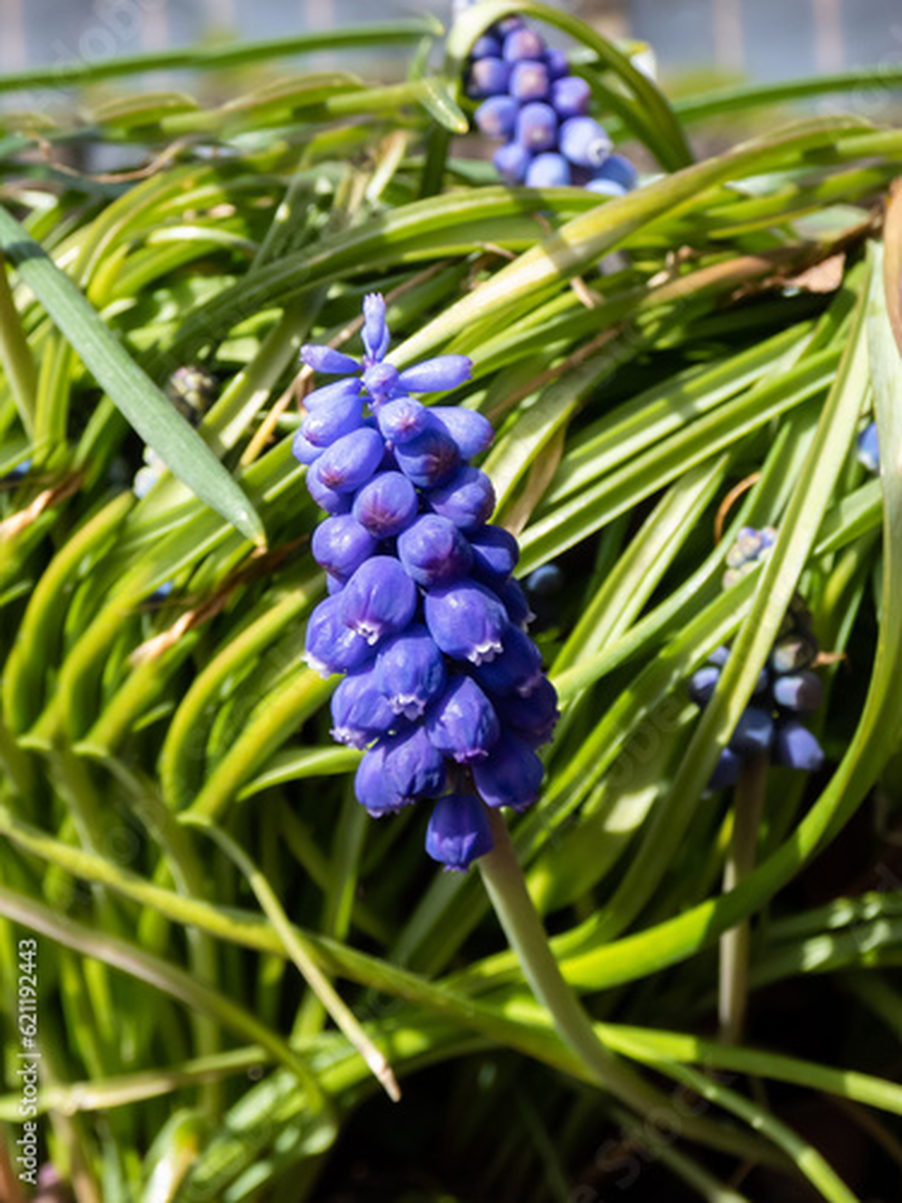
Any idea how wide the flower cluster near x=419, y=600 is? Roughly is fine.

18 millimeters.

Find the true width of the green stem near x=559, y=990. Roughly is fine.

3 millimeters.

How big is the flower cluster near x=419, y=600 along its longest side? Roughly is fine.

48 millimeters.

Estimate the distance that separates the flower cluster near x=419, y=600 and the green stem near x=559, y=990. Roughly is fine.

44 millimeters.

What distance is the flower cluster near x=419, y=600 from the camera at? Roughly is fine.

162 millimeters.

